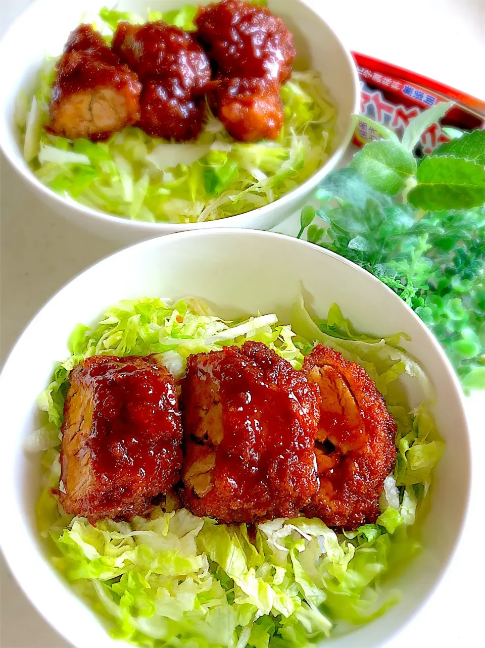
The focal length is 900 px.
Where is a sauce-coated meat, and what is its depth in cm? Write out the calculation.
Position in the image: (247, 435)
Opposite edges: (242, 346), (253, 521)
Apparent size = sqrt((253 - 242)**2 + (521 - 346)**2) = 175 px
Actual size ~ 5.5 cm
Depth = focal length * actual size / apparent size = 900 * 5.5 / 175 = 28.3 cm
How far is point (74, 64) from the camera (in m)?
0.358
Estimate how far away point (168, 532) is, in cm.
29.0
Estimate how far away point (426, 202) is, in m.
0.321
